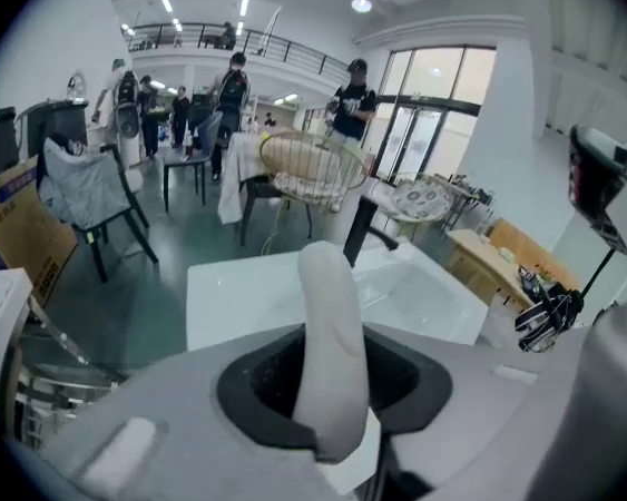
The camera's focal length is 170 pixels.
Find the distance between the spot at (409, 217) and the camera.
About 0.911 meters.
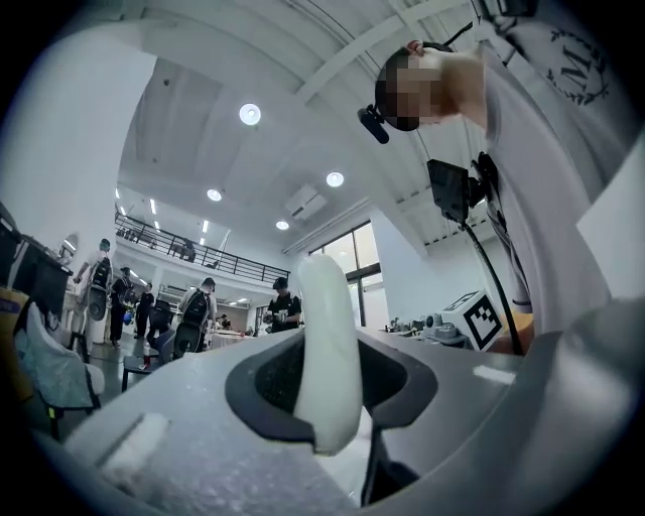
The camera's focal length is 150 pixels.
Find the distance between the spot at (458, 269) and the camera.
About 2.738 meters.
